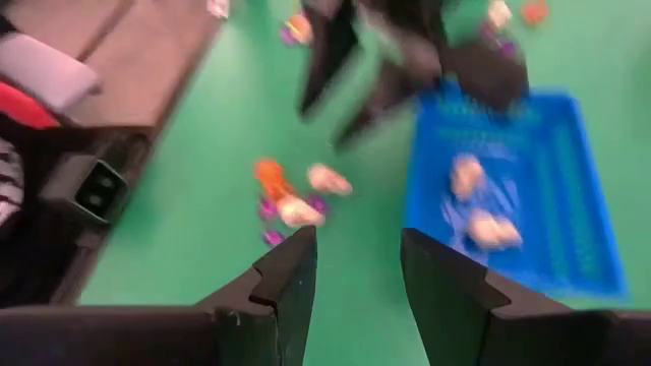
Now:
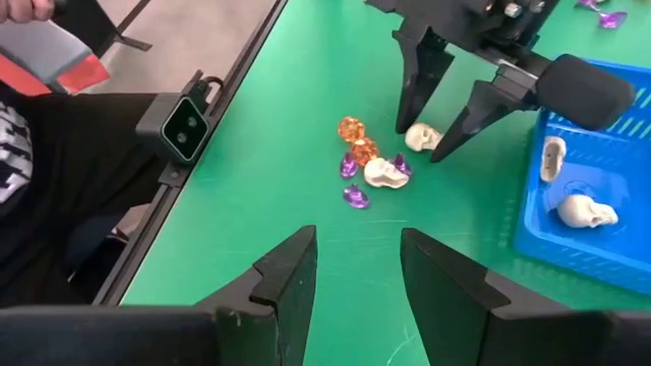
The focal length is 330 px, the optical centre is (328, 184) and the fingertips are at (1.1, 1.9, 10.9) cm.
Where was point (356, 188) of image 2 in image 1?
[275, 231]
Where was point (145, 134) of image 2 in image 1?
[51, 201]
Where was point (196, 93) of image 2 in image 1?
[114, 153]
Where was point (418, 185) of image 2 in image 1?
[332, 222]
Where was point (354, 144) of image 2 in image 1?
[271, 187]
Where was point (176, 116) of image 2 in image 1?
[89, 179]
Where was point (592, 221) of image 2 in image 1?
[499, 241]
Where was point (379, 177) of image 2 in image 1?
[296, 218]
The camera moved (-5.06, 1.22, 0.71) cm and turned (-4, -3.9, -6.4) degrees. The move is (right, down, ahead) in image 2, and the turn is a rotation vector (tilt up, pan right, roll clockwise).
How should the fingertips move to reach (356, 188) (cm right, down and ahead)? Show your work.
Match in image 1: (275, 231)
Lens distortion: small
Without the rotation = (275, 231) rotated by (4, 3.9, 6.4) degrees = (295, 203)
Disparity in x = 295 - 356 = -61 px
Pixels from centre = 295 - 328 = -33 px
Depth = (focal length · move right - pixels from centre · move ahead) / disparity = (330 · (-5.06) - (-33) · 0.71) / (-61) = (-1669.8 - (-23.43)) / (-61) = -1646.37 / (-61) = 27.0 cm
Right of the camera = (x - centre x) · depth / focal length = (356 - 328) · 27.0 / 330 = 2.3 cm
Down from the camera = (y - centre y) · depth / focal length = (188 - 184) · 27.0 / 330 = 0.3 cm
From the fingertips = (right, down, depth) - fingertips = (2.3, 0.3, 27.0) - (1.1, 1.9, 10.9) = (1.2, -1.6, 16.1) cm
Between the fingers? no
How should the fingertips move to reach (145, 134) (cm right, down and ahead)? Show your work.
Match in image 1: (51, 201)
Lens distortion: small
Without the rotation = (51, 201) rotated by (4, 3.9, 6.4) degrees = (88, 149)
Disparity in x = 88 - 145 = -57 px
Pixels from centre = 88 - 328 = -240 px
Depth = (focal length · move right - pixels from centre · move ahead) / disparity = (330 · (-5.06) - (-240) · 0.71) / (-57) = (-1669.8 - (-170.4)) / (-57) = -1499.4 / (-57) = 26.3 cm
Right of the camera = (x - centre x) · depth / focal length = (145 - 328) · 26.3 / 330 = -14.6 cm
Down from the camera = (y - centre y) · depth / focal length = (134 - 184) · 26.3 / 330 = -4.0 cm
From the fingertips = (right, down, depth) - fingertips = (-14.6, -4.0, 26.3) - (1.1, 1.9, 10.9) = (-15.7, -5.9, 15.4) cm
Between the fingers? no
